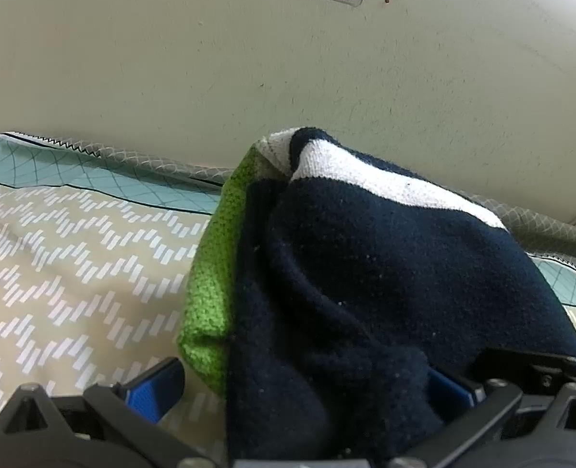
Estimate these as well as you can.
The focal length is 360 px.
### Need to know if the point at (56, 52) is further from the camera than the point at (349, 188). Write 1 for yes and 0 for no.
1

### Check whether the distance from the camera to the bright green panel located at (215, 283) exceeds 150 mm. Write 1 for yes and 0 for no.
0

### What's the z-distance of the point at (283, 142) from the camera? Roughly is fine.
132 mm.

